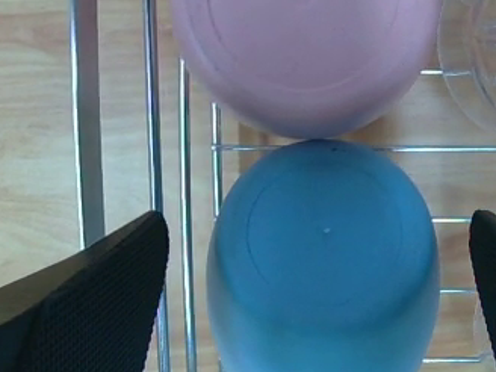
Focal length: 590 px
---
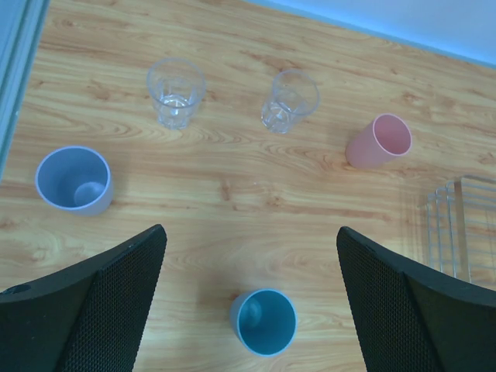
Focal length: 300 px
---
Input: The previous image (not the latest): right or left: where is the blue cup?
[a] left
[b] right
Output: b
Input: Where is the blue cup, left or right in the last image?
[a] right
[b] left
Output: b
